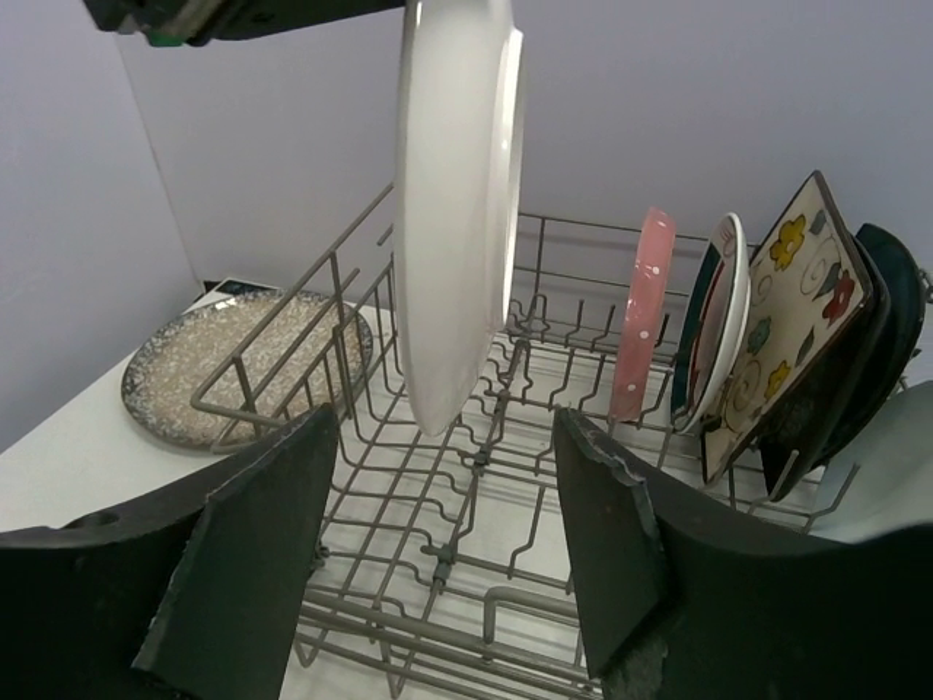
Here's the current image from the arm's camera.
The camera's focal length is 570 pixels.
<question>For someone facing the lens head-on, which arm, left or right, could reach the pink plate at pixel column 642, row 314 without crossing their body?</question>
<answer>Left</answer>
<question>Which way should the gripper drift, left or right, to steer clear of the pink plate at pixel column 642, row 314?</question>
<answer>Left</answer>
